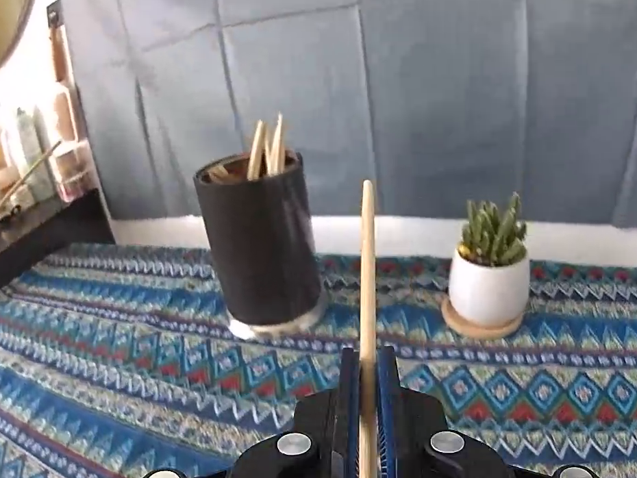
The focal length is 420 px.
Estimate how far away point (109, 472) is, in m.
0.27
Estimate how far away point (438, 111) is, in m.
0.52
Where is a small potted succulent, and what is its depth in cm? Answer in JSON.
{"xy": [490, 269], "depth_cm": 35.2}
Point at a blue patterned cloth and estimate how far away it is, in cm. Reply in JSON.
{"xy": [103, 371], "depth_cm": 38.0}
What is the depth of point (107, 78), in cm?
62.3
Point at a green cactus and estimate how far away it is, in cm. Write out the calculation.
Location: (494, 235)
Edge pixels: (491, 202), (492, 266)
Size in pixels = √((492 - 491)² + (266 - 202)²) = 64 px
Physical size ≈ 5.7 cm
Depth = focal length × physical size / size in pixels = 420 × 5.7 / 64 = 37.4 cm
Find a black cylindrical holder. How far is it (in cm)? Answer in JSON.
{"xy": [258, 223], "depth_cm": 36.6}
